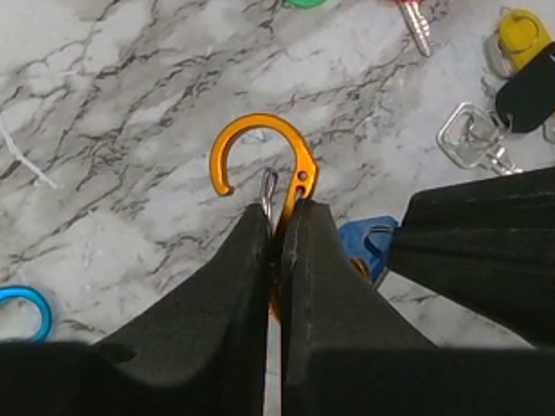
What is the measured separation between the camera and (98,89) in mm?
256

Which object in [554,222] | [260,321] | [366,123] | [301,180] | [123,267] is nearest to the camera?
[260,321]

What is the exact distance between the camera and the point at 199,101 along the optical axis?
26.1 cm

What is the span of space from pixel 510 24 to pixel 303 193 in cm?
17.8

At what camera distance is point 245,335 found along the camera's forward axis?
0.09 metres

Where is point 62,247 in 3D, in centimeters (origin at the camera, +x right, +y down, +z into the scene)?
(-7.3, 1.3, 24.8)

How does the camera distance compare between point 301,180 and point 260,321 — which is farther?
point 301,180

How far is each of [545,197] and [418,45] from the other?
0.17 m

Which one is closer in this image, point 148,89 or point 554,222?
point 554,222

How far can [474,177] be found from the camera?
10.87 inches

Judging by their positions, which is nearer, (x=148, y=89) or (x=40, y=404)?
(x=40, y=404)

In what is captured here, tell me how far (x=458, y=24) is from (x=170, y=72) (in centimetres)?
11.9

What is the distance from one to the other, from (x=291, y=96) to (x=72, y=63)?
8.1 cm

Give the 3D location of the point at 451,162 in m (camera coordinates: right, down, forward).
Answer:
(0.069, -0.018, 0.275)

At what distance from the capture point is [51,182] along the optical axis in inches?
9.84

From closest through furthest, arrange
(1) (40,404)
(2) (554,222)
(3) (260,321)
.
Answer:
(1) (40,404) → (3) (260,321) → (2) (554,222)

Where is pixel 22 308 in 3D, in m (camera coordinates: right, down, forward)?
(-0.084, 0.033, 0.244)

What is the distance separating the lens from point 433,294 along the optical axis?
26.8cm

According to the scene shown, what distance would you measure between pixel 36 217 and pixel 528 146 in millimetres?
189

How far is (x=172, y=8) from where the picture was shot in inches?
10.38

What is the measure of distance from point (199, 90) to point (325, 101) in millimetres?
48

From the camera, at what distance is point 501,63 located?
0.28m

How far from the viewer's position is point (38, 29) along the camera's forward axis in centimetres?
25.5
